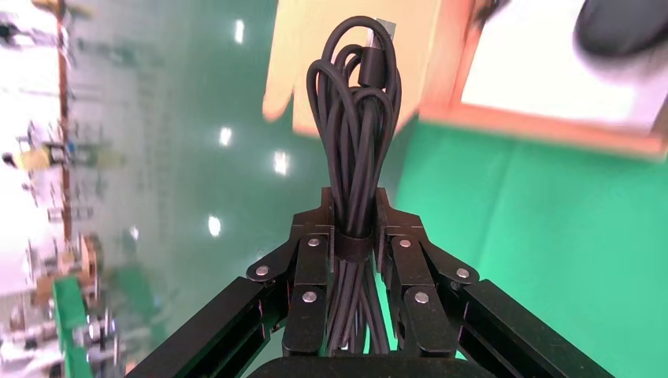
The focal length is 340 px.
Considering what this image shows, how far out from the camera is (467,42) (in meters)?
0.324

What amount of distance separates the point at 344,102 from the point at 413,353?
0.091 meters

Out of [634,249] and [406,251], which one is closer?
[406,251]

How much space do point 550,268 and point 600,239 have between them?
0.148 feet

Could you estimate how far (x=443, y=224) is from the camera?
0.357 m

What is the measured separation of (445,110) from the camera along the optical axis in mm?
341

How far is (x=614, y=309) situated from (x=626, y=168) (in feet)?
0.358

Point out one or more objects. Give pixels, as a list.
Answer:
- data cable [356,118]

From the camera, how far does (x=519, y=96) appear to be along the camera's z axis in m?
0.295

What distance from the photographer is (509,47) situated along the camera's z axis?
0.298 m

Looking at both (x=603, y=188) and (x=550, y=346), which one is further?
(x=603, y=188)

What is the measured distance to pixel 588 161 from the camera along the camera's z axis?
0.267 metres

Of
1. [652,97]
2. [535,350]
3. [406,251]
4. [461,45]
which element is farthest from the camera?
[461,45]

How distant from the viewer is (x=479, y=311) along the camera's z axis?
0.096 m

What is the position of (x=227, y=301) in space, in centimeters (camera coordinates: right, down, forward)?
(-3.0, 3.0, 9.5)

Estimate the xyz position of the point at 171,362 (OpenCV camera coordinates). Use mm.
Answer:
(-36, 38, 76)

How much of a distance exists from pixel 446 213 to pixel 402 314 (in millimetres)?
277

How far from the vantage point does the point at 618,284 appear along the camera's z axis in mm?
259
